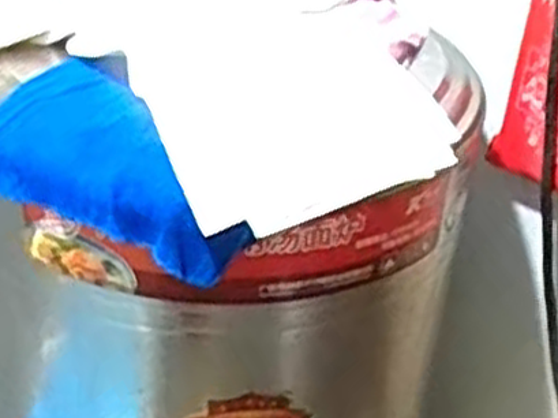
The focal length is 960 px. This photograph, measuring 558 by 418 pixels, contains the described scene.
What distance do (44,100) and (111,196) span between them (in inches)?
5.55

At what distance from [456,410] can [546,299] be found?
0.841ft

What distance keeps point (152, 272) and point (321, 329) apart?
21.0 cm

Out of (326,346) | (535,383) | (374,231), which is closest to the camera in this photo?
(374,231)

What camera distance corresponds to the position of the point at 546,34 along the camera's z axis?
1.16 metres

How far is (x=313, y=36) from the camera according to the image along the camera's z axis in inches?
44.42

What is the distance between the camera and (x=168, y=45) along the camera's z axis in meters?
1.03

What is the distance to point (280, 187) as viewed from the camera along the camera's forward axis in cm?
90.2

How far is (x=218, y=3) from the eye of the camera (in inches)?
44.76

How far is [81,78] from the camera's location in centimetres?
95.8

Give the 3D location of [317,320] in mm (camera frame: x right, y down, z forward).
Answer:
(41, 119, 1032)

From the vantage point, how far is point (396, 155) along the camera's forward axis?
971 millimetres

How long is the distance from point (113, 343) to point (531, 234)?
1.901ft

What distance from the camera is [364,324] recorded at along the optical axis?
106.1cm

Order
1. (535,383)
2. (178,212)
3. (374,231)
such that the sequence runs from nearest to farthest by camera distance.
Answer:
(178,212), (374,231), (535,383)

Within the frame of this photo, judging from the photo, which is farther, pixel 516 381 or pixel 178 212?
pixel 516 381

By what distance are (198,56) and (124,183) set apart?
0.711 feet

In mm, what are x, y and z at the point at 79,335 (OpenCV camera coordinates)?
(-211, 133, 1021)

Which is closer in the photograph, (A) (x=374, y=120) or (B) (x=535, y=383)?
(A) (x=374, y=120)

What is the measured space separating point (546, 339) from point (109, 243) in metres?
0.74

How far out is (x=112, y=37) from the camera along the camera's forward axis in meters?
1.01

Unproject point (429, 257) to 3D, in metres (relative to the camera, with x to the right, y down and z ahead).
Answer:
(0.164, 0.053, 1.055)

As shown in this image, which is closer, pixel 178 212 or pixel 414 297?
pixel 178 212
